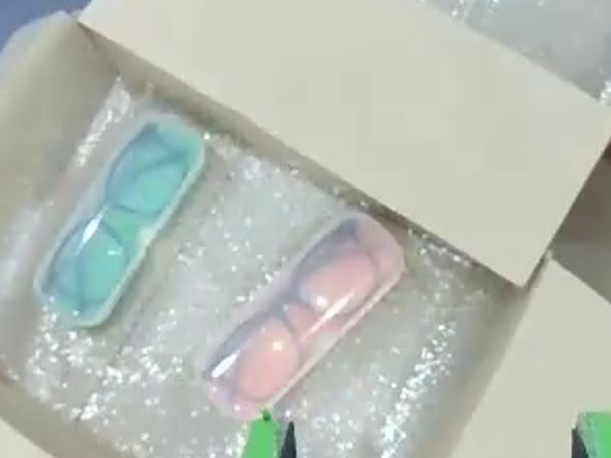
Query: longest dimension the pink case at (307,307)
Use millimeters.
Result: 161 mm.
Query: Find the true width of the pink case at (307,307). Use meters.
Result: 0.057 m.
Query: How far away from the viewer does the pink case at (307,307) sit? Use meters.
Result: 0.523 m.
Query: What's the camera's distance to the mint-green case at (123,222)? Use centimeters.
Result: 52.9 cm.
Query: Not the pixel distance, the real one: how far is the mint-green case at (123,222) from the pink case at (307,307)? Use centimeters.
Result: 15.3 cm.
